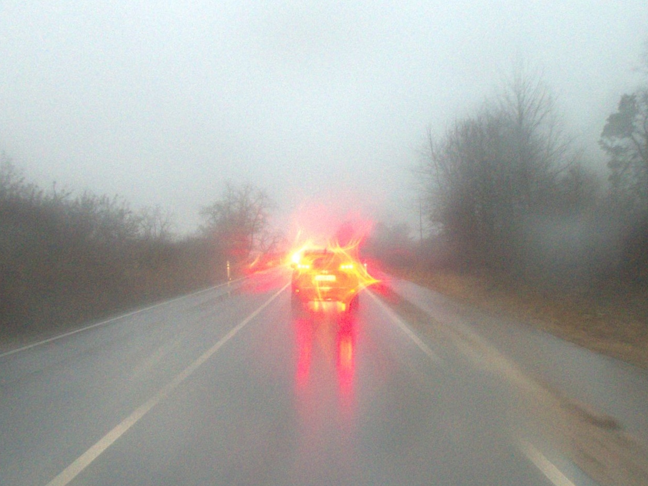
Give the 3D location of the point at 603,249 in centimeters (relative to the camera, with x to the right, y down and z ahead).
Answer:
(1245, 27, 3719)

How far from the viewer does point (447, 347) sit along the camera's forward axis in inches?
558

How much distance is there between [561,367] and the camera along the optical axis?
12.6 m

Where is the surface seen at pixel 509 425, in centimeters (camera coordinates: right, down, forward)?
(168, 157, 755)

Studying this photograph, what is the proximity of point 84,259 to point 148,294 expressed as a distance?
9.40 m

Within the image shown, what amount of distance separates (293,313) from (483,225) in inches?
1537

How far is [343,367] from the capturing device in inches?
816

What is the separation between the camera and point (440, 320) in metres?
19.4

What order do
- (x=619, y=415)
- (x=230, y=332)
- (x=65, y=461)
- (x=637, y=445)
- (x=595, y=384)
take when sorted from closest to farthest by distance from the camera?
(x=65, y=461), (x=637, y=445), (x=619, y=415), (x=595, y=384), (x=230, y=332)

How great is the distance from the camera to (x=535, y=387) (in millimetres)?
10518

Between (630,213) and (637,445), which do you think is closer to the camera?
(637,445)

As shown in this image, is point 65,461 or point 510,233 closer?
point 65,461

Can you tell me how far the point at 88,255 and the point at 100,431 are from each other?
28.1 m

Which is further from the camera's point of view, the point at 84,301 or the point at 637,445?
the point at 84,301

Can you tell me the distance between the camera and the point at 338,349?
20619 mm

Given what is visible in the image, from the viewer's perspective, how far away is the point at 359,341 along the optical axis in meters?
20.7

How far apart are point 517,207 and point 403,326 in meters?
36.5

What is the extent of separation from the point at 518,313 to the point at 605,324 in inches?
215

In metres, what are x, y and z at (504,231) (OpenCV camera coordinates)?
(12.43, -0.76, 57.48)

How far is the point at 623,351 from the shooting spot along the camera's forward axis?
1513 centimetres

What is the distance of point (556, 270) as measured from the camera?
43.1 m

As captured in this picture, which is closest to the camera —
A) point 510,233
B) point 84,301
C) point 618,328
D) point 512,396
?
point 512,396

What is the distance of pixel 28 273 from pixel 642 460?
2326 cm
